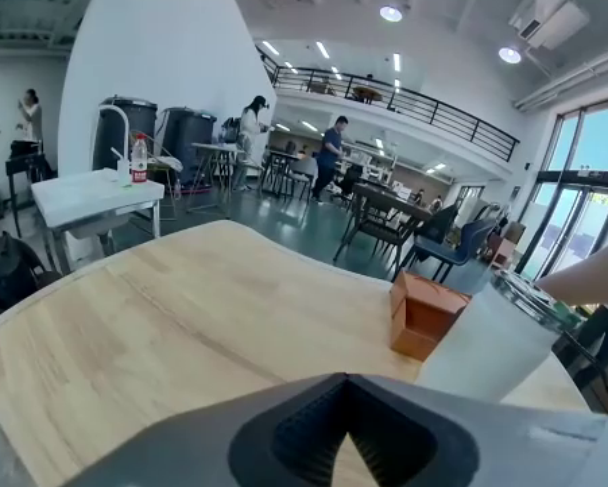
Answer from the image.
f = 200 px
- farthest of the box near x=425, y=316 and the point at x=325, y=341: the box near x=425, y=316
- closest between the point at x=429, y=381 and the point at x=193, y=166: the point at x=429, y=381
